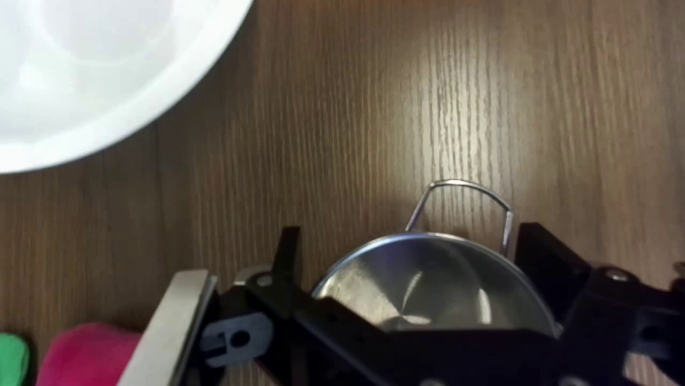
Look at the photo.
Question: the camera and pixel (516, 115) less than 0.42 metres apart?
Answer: yes

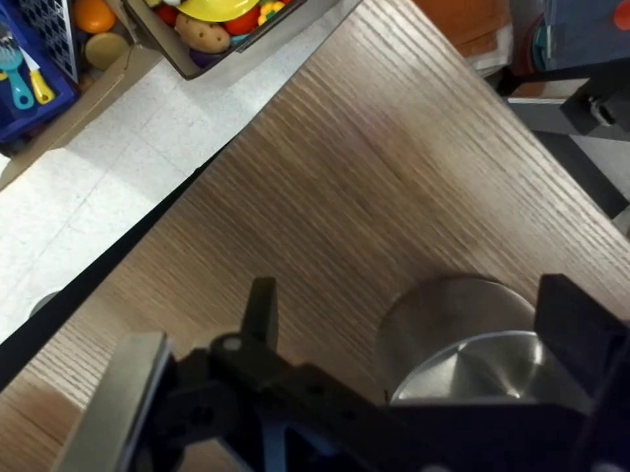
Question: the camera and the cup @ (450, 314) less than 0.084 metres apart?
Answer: no

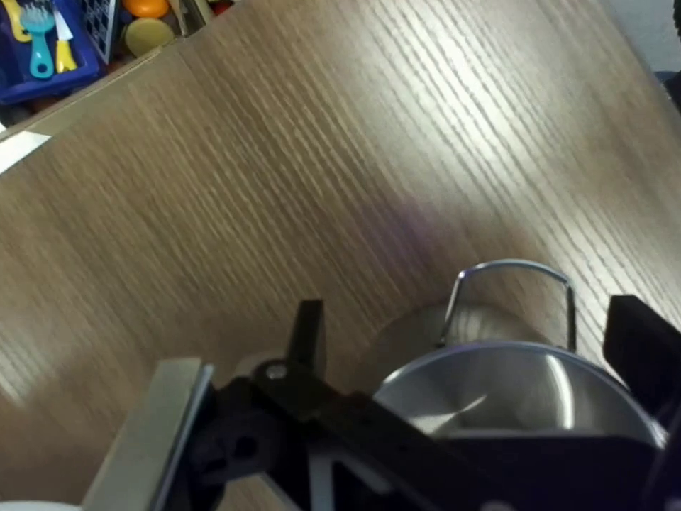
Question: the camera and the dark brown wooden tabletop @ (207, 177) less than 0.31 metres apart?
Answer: yes

